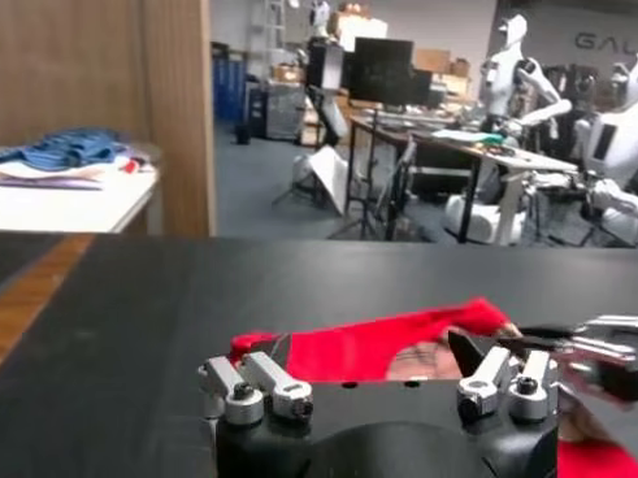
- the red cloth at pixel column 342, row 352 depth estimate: 41.0cm
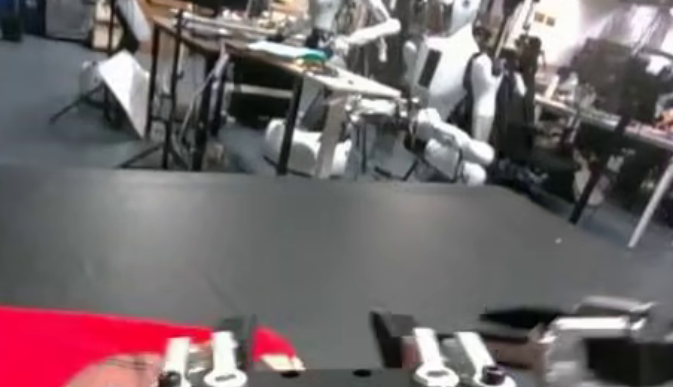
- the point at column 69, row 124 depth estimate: 306.4cm
